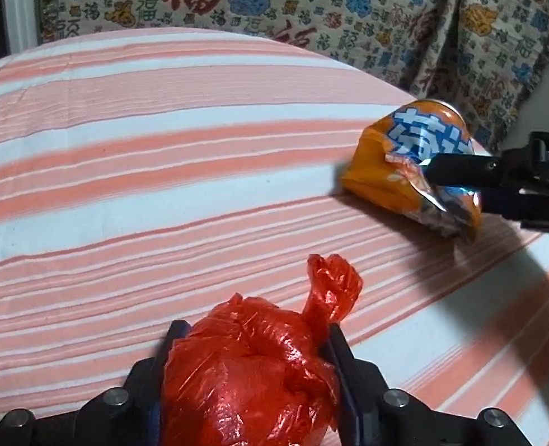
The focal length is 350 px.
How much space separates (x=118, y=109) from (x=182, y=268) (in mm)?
139

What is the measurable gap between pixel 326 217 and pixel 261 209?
35 mm

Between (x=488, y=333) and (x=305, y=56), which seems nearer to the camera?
(x=488, y=333)

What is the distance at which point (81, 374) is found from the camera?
0.100 metres

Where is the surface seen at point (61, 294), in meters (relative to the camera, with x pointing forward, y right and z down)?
(0.119, -0.085, 0.028)

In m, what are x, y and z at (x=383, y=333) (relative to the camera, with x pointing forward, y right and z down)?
(0.142, 0.048, 0.048)

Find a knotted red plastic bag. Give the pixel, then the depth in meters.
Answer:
(245, 399), 0.079 meters

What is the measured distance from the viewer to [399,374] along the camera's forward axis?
0.424ft

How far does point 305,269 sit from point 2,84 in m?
0.297

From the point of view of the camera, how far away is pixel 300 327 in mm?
106

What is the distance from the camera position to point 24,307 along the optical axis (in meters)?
0.109

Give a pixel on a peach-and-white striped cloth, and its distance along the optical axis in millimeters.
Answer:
[33, 187], 151 millimeters

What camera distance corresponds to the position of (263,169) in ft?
0.649

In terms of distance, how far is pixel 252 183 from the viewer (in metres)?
0.187

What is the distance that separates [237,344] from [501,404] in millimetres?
139

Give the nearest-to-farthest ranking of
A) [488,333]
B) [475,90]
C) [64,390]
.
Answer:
[64,390]
[488,333]
[475,90]

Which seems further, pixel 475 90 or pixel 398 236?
pixel 475 90

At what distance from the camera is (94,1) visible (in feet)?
1.521

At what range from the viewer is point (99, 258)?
0.439ft
